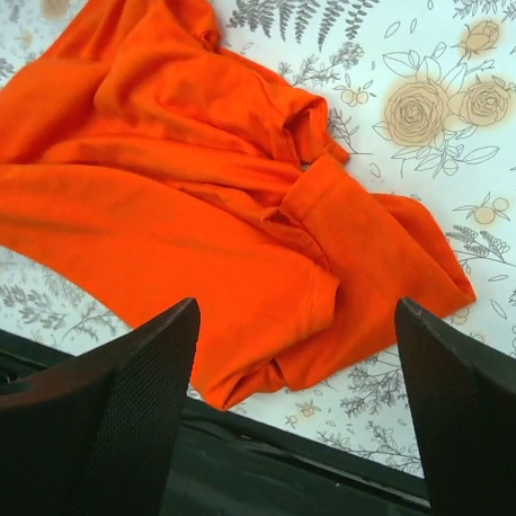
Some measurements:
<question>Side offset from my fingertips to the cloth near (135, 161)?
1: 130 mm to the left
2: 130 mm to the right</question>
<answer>1</answer>
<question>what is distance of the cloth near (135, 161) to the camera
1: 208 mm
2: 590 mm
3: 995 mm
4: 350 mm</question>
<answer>4</answer>
